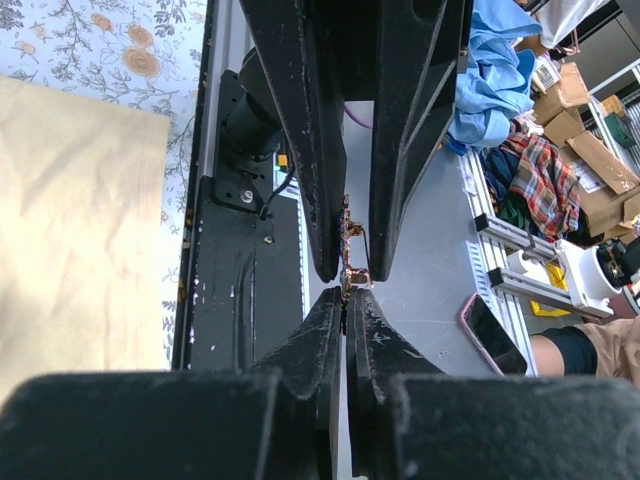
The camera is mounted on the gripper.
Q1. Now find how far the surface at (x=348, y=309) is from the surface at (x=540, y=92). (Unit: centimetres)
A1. 352.1 centimetres or so.

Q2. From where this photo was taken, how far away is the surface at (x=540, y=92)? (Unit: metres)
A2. Around 3.040 metres.

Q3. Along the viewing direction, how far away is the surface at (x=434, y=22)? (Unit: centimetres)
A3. 10.6 centimetres, roughly.

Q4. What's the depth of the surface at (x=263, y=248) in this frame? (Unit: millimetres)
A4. The camera is 475 millimetres from the surface at (x=263, y=248).

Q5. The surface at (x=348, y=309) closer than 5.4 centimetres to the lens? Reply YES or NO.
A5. NO

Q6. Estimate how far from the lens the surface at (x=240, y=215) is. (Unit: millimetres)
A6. About 478 millimetres.

